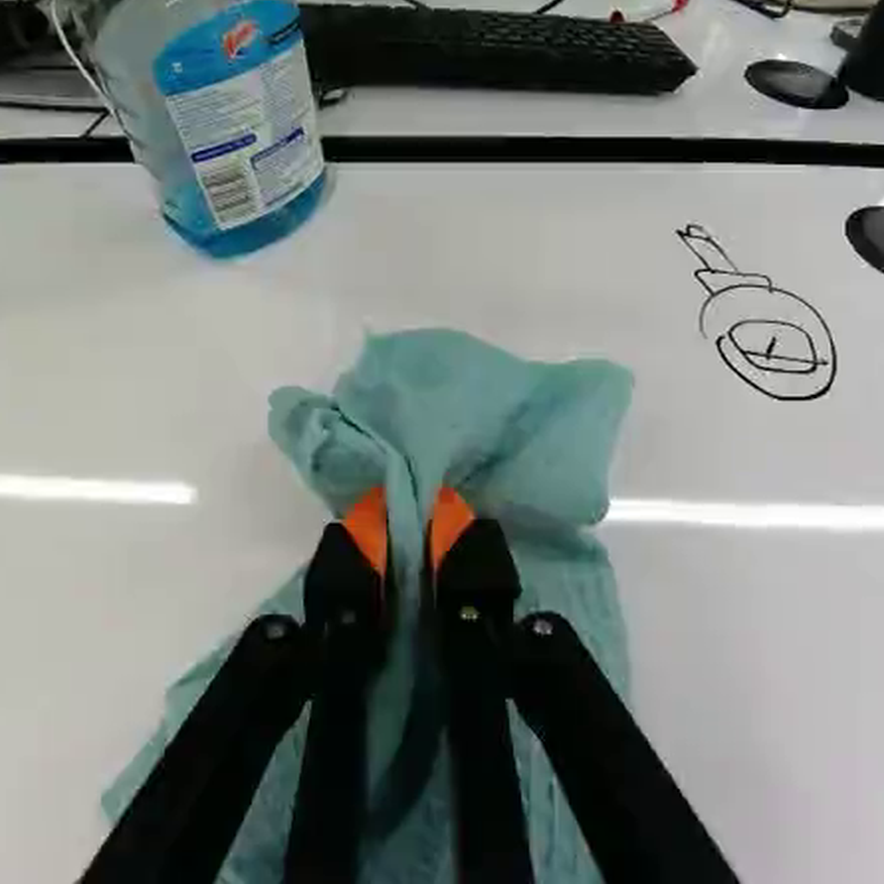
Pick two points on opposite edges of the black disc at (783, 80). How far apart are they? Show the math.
True span ≈ 9.0 cm
Opposite edges: (745, 71), (847, 97)
Span in pixels = sqrt((847 - 745)^2 + (97 - 71)^2) = 105 px
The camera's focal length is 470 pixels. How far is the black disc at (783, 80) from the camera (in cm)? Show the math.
Depth = focal length * true span / span in pixels = 470 * 9.0 / 105 = 40.3 cm
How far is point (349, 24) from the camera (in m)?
0.409
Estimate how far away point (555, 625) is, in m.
0.124
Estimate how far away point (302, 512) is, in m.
0.212
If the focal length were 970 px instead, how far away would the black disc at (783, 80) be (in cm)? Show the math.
Depth = focal length * true span / span in pixels = 970 * 9.0 / 105 = 83.1 cm
